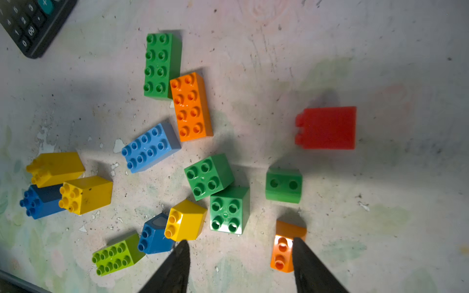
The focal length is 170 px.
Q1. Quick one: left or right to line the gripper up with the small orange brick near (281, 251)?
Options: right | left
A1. right

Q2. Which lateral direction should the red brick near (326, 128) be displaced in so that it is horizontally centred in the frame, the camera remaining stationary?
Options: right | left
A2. left

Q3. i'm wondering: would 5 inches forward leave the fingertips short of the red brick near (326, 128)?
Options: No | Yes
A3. No

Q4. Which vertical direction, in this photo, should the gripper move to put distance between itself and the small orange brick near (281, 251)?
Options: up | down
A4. up

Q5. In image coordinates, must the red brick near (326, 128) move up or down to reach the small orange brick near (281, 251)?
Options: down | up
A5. down

